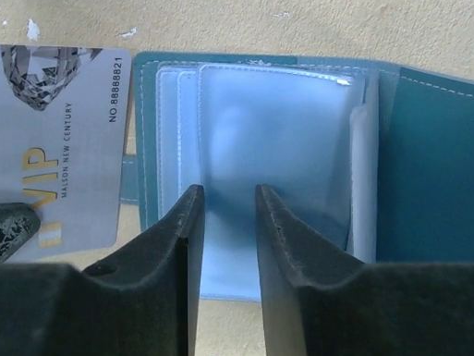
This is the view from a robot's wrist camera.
[request] Please say if the card at (42, 94) is on the left or right of the tool.
[reply] left
[request] Along the line the hand is pointing, how far ahead of the fingertips does the card at (42, 94) lie (cm)?
[reply] roughly 1.8 centimeters
